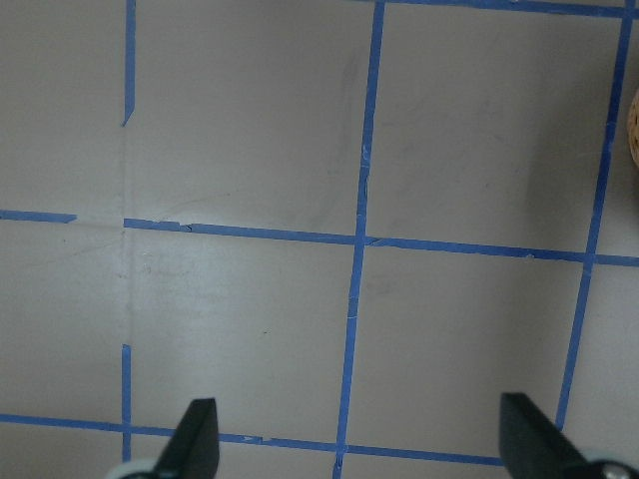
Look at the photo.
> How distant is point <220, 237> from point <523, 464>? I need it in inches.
about 15.8 in
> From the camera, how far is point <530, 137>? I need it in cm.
about 46.0 cm
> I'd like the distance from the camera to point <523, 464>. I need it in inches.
about 5.0 in
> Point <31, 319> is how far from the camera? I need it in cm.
about 51.4 cm
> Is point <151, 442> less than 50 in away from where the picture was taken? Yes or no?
yes
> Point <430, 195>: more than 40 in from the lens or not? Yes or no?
no
